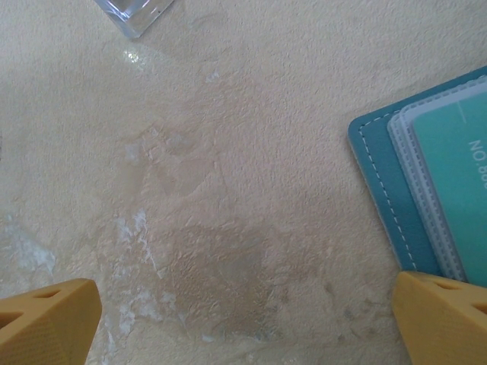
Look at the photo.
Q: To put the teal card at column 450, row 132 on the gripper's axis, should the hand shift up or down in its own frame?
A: Up.
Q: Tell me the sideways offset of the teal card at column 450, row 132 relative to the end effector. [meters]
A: 0.059 m right.
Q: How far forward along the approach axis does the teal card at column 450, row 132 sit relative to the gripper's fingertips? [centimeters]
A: 1.3 cm.
